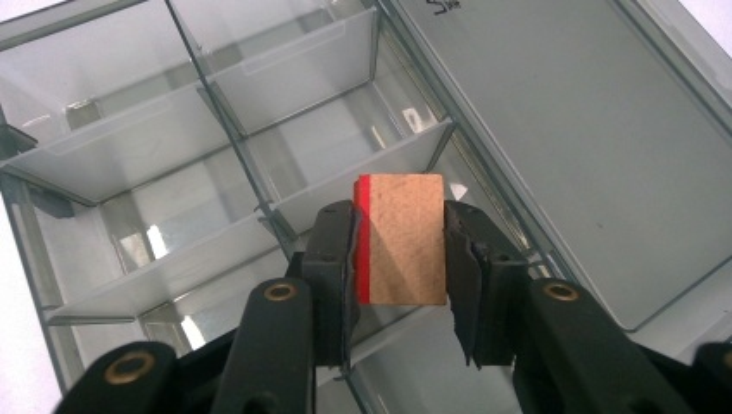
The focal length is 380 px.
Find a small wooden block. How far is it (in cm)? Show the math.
Location: (401, 238)
Edge pixels: (399, 175), (399, 304)
Span in the image = 304 - 175 = 129 px
Physical span ≈ 3.1 cm
Distance = focal length × physical span / span in the image = 380 × 3.1 / 129 = 9.1 cm
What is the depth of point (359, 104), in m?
0.163
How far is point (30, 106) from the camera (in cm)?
15.9
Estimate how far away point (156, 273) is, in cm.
10.6
